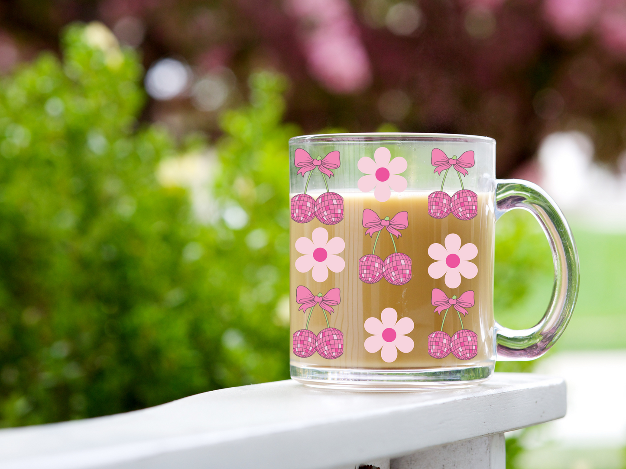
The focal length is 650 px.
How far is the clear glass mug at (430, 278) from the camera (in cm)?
74.8
